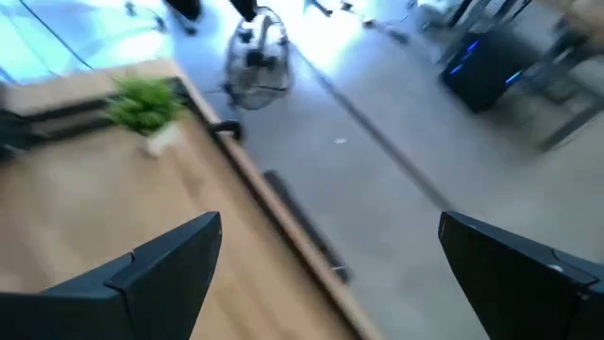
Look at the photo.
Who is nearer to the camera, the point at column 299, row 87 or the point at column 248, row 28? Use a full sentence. In this photo, of the point at column 299, row 87 and the point at column 248, row 28, the one closer to the camera is the point at column 248, row 28.
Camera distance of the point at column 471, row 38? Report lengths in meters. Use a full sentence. The point at column 471, row 38 appears at a camera distance of 2.45 meters.
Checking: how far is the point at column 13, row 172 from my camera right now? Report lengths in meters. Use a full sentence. The point at column 13, row 172 has a depth from the camera of 0.52 meters.
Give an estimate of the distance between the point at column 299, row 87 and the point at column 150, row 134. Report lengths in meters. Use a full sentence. The real-world distance between the point at column 299, row 87 and the point at column 150, row 134 is approximately 1.78 meters.
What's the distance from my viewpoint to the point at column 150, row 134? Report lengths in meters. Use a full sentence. From where the picture was taken, the point at column 150, row 134 is about 0.55 meters away.
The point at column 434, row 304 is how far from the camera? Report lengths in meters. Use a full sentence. The distance between the lens and the point at column 434, row 304 is 1.51 meters.
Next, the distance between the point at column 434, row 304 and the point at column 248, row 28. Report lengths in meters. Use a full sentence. The real-world distance between the point at column 434, row 304 and the point at column 248, row 28 is approximately 1.71 meters.
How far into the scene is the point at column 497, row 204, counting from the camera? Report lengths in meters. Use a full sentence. Seen from the camera, the point at column 497, row 204 lies at a depth of 2.04 meters.
